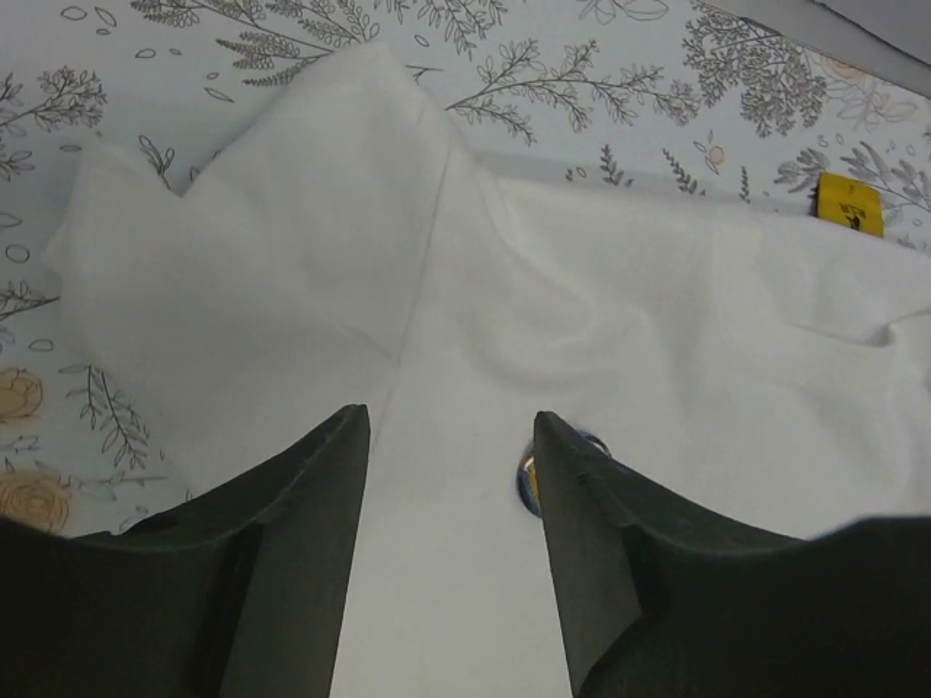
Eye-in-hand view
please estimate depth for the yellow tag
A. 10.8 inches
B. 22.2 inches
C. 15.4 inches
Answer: A
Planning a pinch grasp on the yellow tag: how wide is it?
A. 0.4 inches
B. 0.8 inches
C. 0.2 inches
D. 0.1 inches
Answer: B
